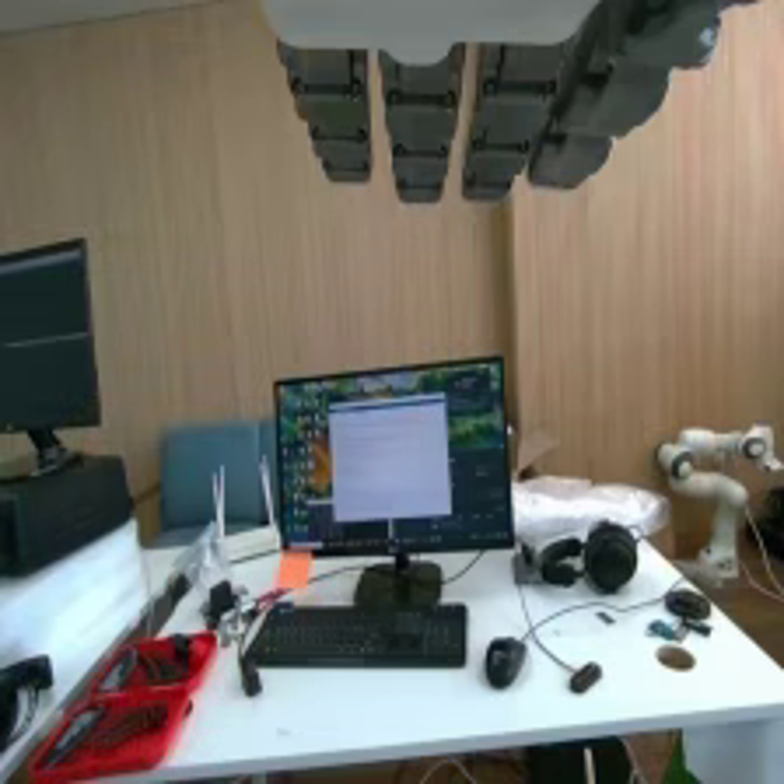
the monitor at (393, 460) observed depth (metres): 1.086
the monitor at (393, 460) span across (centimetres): 52.3
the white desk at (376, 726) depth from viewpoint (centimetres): 77.6
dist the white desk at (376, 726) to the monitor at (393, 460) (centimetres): 42.7
